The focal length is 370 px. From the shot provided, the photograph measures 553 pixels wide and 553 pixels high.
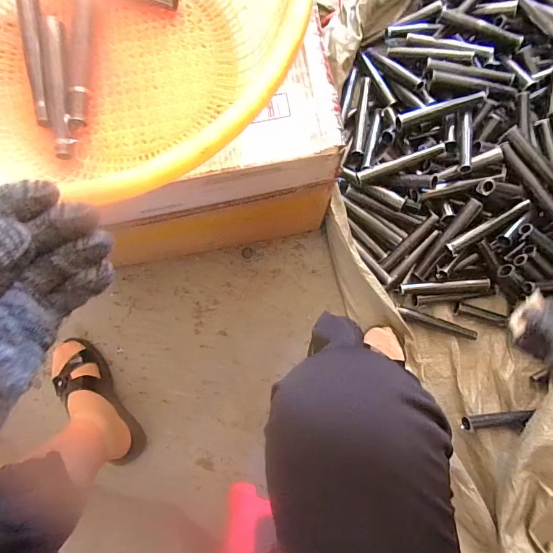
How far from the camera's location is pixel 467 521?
592mm

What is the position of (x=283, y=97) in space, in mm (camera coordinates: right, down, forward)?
(8, -197, 426)

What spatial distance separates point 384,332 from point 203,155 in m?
0.469

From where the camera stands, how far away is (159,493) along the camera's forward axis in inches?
25.09

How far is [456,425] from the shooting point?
645mm

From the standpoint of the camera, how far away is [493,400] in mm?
653

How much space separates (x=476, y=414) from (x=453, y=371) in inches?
3.07

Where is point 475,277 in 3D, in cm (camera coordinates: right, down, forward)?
(35.0, 0.4, 66.2)

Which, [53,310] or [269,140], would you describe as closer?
[53,310]

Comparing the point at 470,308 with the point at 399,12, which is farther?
the point at 399,12

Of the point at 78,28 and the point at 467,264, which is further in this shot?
the point at 467,264

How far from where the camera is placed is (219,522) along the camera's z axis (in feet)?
1.996

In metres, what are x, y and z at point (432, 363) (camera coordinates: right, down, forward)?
(0.279, 0.157, 0.665)

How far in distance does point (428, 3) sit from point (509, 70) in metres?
0.210

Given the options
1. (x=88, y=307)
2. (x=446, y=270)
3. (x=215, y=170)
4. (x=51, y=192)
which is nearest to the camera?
(x=51, y=192)

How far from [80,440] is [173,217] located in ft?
1.089

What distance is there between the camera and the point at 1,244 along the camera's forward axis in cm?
16.9

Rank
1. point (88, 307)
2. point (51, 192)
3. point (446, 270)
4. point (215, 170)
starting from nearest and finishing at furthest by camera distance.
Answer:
point (51, 192) < point (215, 170) < point (446, 270) < point (88, 307)

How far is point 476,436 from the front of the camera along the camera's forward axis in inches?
24.89

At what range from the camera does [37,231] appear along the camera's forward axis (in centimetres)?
21.7

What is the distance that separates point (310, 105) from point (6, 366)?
1.233 feet

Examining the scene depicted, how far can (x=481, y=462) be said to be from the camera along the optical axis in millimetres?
624

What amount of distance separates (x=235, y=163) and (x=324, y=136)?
101 millimetres
